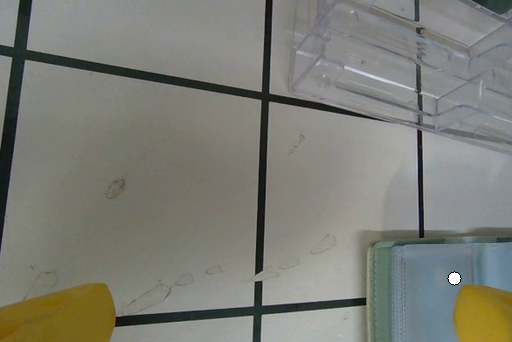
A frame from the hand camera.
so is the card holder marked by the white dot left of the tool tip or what no
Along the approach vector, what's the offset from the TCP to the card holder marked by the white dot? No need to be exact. 8 cm
